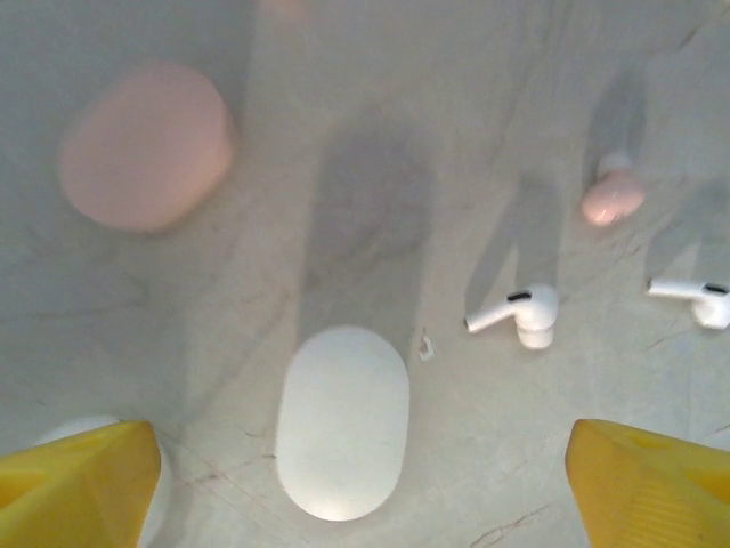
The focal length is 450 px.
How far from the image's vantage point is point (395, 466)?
139 millimetres

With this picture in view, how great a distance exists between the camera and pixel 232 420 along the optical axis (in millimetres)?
160

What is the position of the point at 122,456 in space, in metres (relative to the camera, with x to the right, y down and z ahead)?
(-0.044, 0.033, 0.082)

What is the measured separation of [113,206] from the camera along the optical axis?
14.1 cm

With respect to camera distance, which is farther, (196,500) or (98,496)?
(196,500)

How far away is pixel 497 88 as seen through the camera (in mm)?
171

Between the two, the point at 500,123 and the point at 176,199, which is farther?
the point at 500,123

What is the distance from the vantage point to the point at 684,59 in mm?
174

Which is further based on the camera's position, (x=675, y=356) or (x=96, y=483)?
(x=675, y=356)

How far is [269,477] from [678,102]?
21.0 centimetres

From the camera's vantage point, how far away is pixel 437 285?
16.5cm

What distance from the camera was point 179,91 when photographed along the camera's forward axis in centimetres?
14.3

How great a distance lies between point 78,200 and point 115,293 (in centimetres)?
3.7

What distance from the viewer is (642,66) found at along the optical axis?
17.3cm

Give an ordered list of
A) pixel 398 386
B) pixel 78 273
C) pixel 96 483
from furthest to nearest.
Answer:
pixel 78 273
pixel 398 386
pixel 96 483

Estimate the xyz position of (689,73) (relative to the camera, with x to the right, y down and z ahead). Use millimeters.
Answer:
(130, -79, 174)

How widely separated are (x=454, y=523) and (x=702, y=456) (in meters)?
0.112

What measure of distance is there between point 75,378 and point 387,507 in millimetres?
121

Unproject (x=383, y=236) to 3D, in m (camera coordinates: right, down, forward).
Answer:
(0.009, -0.014, 0.166)

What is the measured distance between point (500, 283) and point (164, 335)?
0.124 m

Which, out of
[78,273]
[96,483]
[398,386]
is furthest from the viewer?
[78,273]

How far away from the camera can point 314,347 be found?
0.469 ft

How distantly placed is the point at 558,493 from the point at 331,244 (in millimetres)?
123
